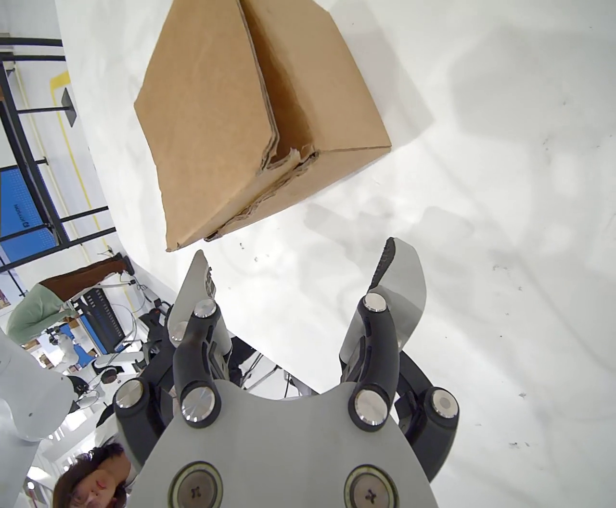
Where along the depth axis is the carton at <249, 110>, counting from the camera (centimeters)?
It's 7.2 cm away.
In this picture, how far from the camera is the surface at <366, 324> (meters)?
Close to 0.072 m.
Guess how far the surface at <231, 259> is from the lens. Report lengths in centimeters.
Close to 25.9 cm.
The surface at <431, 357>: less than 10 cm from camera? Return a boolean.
false
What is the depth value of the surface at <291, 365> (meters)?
The depth is 0.281 m.
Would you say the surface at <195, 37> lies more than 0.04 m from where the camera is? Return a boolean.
true
